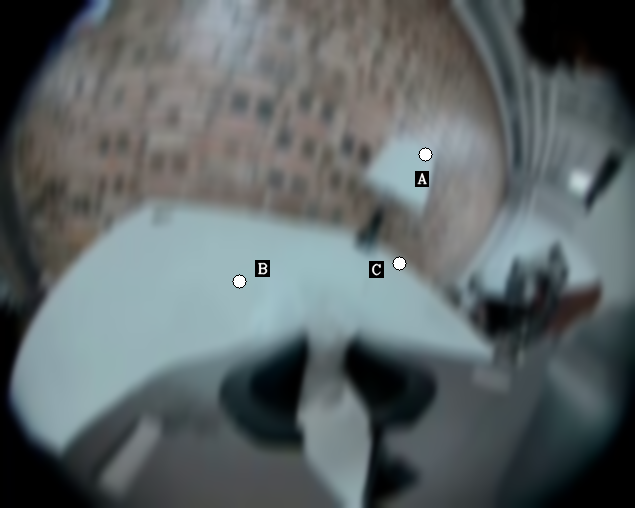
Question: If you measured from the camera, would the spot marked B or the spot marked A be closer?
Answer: spot marked B

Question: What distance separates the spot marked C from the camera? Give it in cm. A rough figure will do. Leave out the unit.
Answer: 49

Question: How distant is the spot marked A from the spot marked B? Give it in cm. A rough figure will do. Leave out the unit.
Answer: 53

